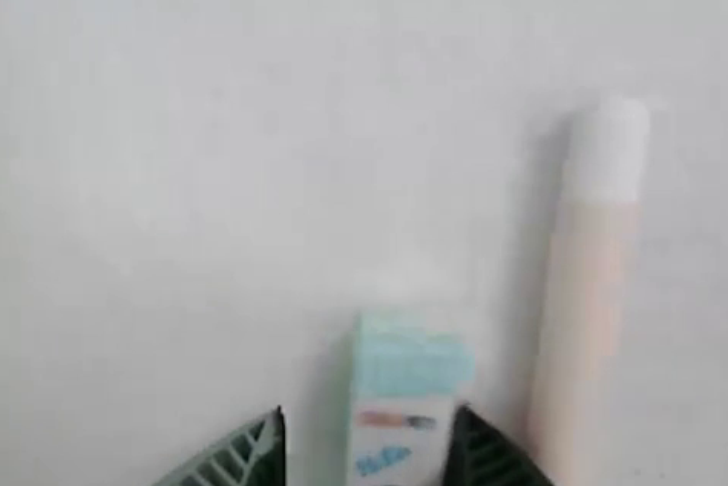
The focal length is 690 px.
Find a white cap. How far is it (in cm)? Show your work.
Pixel: (609, 134)
Edge pixels: (600, 201), (613, 97)
Size in pixels = √((613 - 600)² + (201 - 97)²) = 105 px
True size ≈ 1.8 cm
Depth = focal length · true size / size in pixels = 690 · 1.8 / 105 = 11.8 cm
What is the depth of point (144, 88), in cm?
13.5
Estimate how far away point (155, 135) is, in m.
0.136
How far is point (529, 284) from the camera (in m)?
0.133
